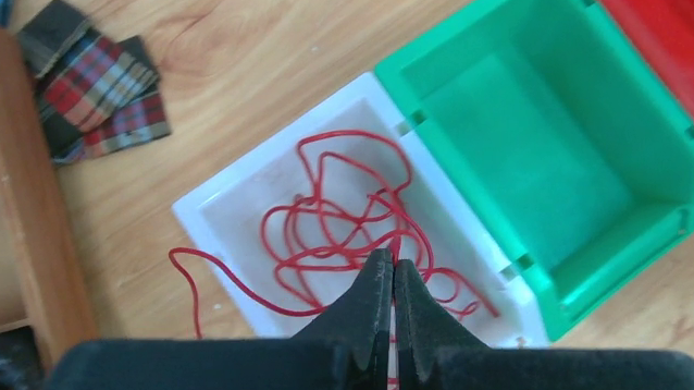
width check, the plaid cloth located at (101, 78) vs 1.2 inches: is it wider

yes

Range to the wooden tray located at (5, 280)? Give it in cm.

27.7 centimetres

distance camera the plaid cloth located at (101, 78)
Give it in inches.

11.8 inches

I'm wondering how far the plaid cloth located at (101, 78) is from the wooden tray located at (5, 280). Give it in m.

0.135 metres

